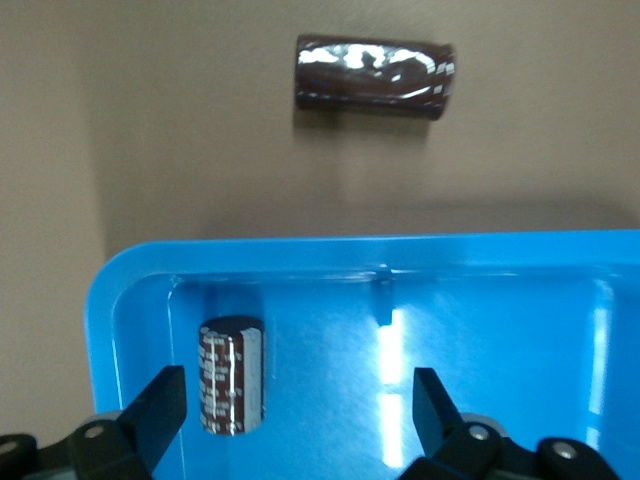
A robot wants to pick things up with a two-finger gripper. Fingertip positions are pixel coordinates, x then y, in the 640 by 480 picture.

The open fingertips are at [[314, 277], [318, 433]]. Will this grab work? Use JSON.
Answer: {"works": false, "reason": "misses"}

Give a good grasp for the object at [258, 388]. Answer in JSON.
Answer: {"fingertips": [[190, 362], [291, 363]]}

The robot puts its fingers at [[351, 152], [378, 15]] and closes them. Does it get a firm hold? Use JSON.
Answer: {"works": true}

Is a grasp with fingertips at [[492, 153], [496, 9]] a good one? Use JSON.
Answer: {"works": false, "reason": "misses"}

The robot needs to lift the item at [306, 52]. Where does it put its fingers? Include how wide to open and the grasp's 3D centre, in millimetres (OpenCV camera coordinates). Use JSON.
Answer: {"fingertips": [[365, 143], [373, 27]], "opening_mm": 49, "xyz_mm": [20, -69, 170]}

